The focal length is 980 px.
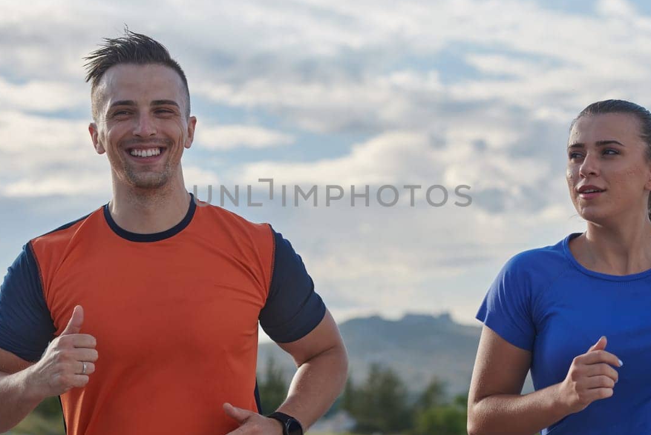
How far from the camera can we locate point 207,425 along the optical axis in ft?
12.6

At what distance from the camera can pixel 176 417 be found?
381 cm

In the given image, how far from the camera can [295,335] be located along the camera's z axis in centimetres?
421

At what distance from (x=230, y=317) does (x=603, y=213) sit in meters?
1.65

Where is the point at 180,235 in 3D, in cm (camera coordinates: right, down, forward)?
(-60, 7, 408)

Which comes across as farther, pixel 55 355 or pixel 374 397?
pixel 374 397

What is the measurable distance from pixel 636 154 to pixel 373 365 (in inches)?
2758

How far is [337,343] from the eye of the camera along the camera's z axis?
4355 millimetres

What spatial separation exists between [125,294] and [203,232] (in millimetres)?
421

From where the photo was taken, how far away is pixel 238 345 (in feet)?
12.9

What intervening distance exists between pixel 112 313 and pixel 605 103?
2.35 metres

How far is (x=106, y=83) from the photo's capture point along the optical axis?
4.13 meters

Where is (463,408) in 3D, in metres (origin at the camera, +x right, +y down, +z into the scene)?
(8.95, 12.41, 63.98)

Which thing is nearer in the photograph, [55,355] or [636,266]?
[55,355]

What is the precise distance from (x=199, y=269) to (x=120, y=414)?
0.64m

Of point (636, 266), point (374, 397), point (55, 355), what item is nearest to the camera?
point (55, 355)

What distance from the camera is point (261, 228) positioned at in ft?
13.9

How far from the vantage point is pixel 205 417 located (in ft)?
12.6

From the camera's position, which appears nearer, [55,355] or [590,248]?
[55,355]

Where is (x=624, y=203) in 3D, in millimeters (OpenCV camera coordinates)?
(1290, -59, 4216)

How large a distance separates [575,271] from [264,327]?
1358 millimetres

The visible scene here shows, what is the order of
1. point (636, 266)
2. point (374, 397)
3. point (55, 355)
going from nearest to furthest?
1. point (55, 355)
2. point (636, 266)
3. point (374, 397)

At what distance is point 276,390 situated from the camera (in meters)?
64.5
